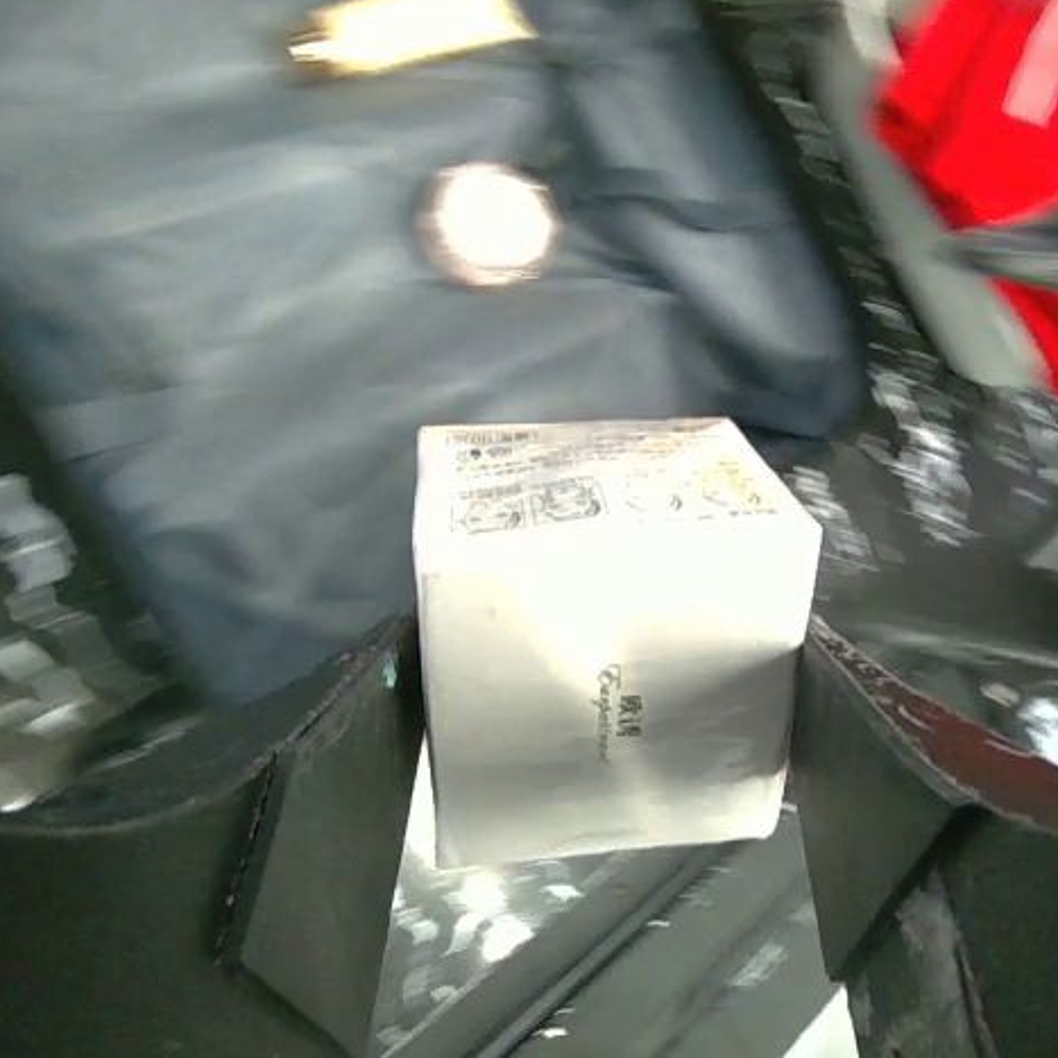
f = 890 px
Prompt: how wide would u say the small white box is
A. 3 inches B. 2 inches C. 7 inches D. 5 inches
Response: B. 2 inches

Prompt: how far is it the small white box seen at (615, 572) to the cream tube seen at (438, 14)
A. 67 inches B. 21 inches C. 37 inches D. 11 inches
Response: B. 21 inches

